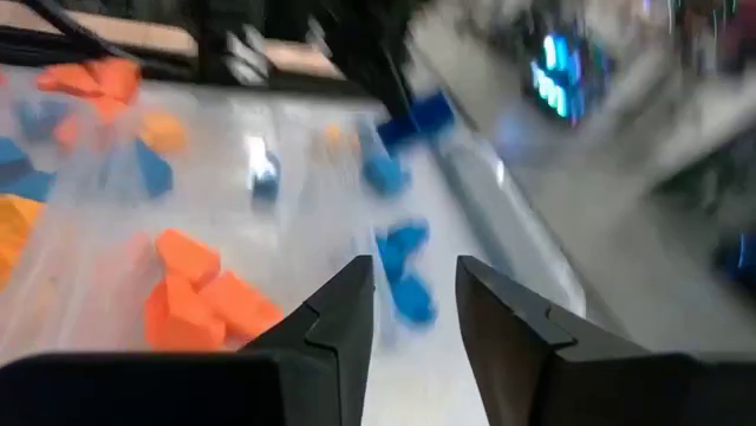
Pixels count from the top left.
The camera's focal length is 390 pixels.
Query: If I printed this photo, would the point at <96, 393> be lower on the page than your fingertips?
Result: Yes.
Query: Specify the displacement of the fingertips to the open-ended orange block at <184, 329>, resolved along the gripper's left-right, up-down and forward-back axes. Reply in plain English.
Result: Move the gripper 18.0 cm to the left, 15.7 cm down and 18.1 cm forward.
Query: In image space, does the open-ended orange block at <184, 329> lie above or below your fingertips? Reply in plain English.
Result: The open-ended orange block at <184, 329> appears below the fingertips in the image.
